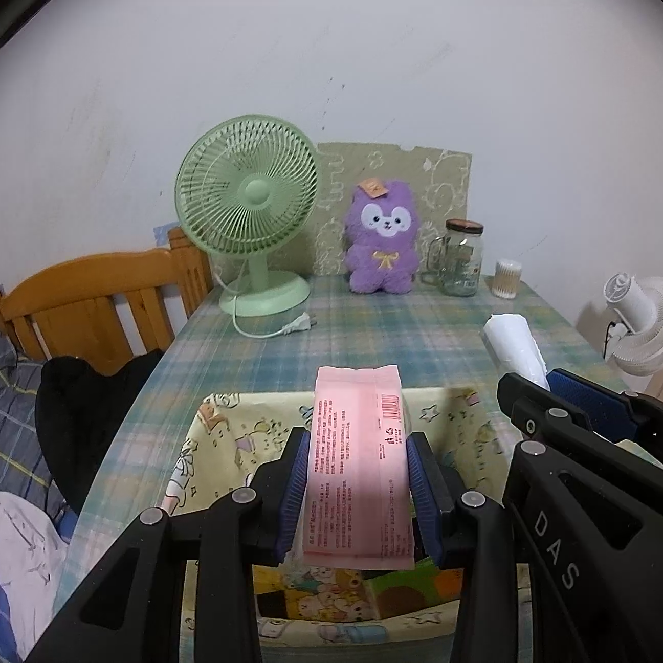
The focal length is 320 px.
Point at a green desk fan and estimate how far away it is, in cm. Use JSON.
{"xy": [247, 203], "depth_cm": 36.5}
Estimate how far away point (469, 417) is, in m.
0.205
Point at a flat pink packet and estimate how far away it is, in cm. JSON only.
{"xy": [357, 407], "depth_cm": 13.2}
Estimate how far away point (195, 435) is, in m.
0.178
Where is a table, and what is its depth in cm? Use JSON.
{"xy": [378, 331], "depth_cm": 46.8}
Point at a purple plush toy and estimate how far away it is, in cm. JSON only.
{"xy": [381, 239], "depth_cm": 52.9}
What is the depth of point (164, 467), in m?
0.259
